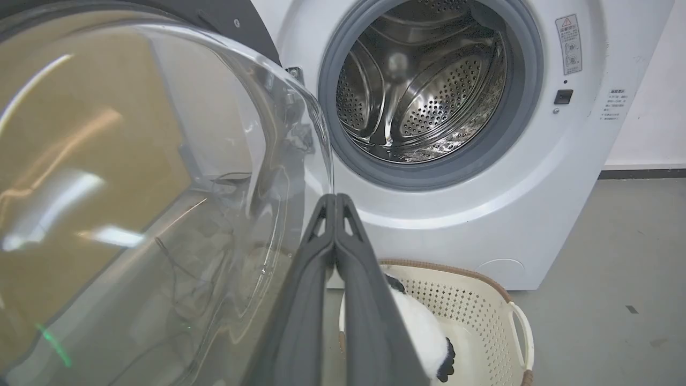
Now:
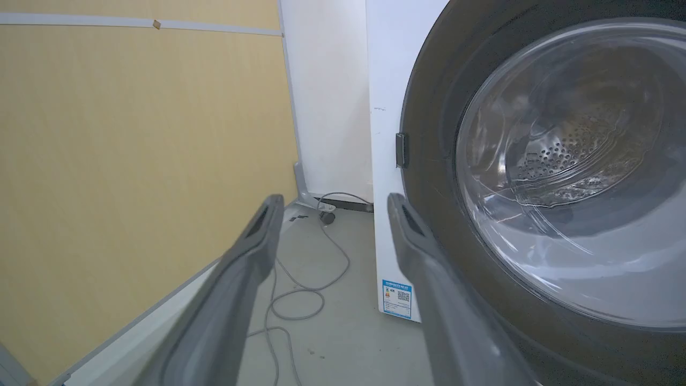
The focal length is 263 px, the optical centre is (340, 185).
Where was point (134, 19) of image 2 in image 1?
out of view
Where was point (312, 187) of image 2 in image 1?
[206, 169]
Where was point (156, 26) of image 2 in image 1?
out of view
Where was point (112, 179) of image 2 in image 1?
out of view
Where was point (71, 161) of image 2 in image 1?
out of view
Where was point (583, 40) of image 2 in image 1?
out of view
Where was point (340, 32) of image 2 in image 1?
out of view
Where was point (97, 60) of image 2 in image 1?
out of view
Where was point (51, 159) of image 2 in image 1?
out of view
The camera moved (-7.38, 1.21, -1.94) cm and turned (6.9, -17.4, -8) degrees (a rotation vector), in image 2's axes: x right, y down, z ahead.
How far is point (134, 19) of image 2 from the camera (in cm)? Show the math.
Same point in image 1: out of view, so can't triangulate
Depth ≈ 56.4 cm
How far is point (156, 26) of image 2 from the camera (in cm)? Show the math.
Same point in image 1: out of view, so can't triangulate
Depth ≈ 60.8 cm
